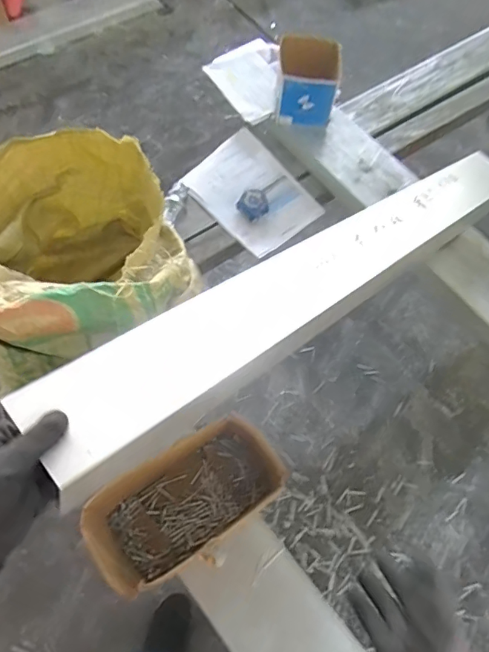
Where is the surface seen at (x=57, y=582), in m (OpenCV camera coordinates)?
(-0.496, 0.679, 1.268)

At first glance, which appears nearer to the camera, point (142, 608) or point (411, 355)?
point (142, 608)

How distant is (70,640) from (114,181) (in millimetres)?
1137

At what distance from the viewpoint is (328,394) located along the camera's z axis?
150.1 centimetres

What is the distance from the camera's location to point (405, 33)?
2.282m

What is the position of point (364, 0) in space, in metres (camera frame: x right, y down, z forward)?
(0.591, -1.611, 2.365)

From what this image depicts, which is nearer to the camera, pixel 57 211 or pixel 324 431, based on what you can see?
pixel 57 211

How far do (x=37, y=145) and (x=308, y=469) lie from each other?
108.6 centimetres

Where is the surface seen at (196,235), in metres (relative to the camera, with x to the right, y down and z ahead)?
(-0.105, -0.198, 1.049)

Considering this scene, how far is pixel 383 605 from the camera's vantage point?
0.482 m

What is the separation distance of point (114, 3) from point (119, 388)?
230.3cm

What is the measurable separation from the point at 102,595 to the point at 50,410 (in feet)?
3.507

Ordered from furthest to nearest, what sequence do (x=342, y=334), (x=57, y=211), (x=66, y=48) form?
1. (x=66, y=48)
2. (x=342, y=334)
3. (x=57, y=211)

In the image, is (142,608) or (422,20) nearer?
(142,608)

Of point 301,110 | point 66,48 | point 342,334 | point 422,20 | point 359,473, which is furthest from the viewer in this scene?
point 422,20

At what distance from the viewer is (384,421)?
1474mm

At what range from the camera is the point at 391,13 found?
227.4 cm

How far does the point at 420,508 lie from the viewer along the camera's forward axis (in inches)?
53.82

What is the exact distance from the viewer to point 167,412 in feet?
1.569

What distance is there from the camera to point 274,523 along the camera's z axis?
4.389 feet

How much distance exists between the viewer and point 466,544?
133.0 cm

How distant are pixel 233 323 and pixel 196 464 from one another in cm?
31.6

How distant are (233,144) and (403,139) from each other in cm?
42.3
